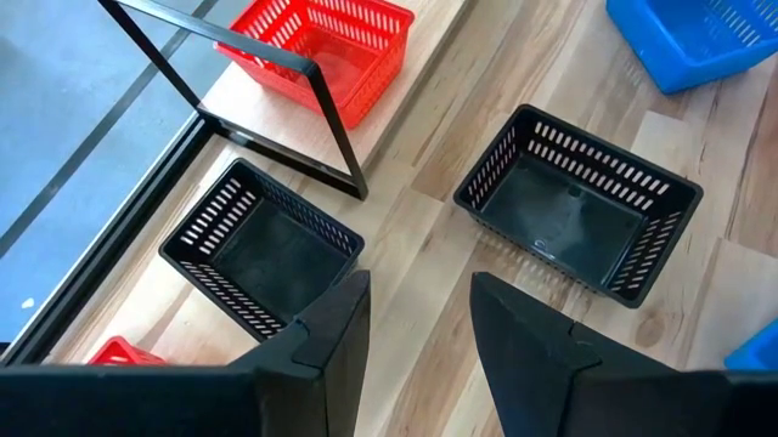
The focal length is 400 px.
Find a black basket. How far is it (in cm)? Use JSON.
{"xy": [592, 208], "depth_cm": 36.1}
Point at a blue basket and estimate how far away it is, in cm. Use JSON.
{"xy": [700, 40], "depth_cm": 40.9}
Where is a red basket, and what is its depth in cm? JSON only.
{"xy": [347, 34], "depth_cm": 41.6}
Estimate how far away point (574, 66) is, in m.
0.421
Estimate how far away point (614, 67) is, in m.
0.413
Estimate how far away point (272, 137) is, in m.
0.386
